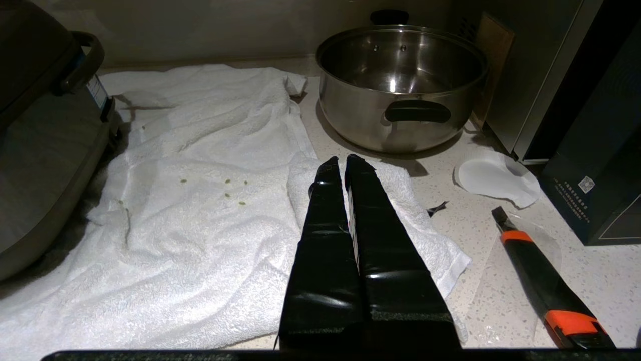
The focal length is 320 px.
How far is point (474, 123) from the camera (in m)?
0.546
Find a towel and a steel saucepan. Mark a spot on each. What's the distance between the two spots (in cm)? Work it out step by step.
Towel: at (161, 274), depth ≈ 34.2 cm
Steel saucepan: at (403, 70), depth ≈ 58.7 cm
Offset across the image ≈ 43.8 cm
Depth offset = 58.7 - 34.2 = 24.5 cm
Straight-line distance = √(offset across the image² + depth offset²) = √(43.8² + 24.5²) = 50.2 cm
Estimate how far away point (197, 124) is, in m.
0.518
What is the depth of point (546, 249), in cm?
37.4
